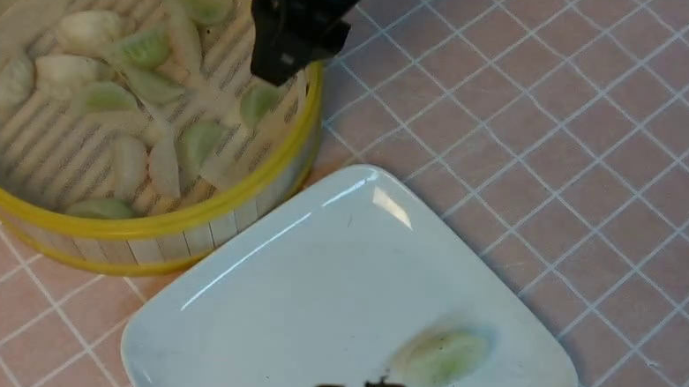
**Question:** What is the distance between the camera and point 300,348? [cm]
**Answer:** 52.3 cm

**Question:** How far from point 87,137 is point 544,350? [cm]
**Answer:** 34.8 cm

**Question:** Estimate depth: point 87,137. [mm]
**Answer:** 565 mm

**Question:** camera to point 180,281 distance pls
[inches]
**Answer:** 20.5 in

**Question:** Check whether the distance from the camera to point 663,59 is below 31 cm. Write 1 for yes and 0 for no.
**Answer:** 0

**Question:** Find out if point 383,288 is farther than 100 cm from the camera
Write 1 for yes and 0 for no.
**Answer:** 0

